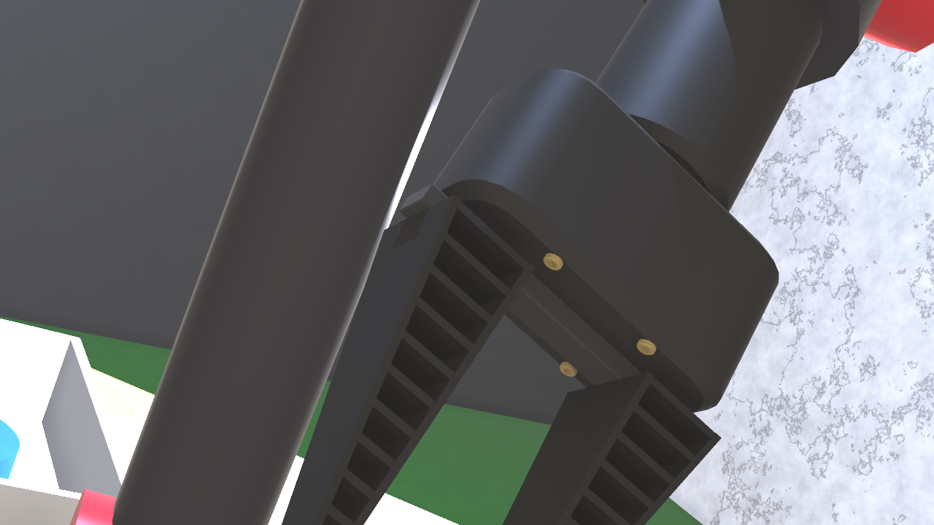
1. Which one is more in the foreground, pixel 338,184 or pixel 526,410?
Should be pixel 338,184.
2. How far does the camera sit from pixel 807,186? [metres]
It's roughly 3.99m from the lens.
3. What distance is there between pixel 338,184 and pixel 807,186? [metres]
Straight line: 3.49m.
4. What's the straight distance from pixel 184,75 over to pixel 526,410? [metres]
My estimate is 1.48m.
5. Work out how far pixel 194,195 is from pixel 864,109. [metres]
I get 1.73m.
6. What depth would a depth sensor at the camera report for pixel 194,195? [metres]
Pixel 194,195 sits about 3.62m away.
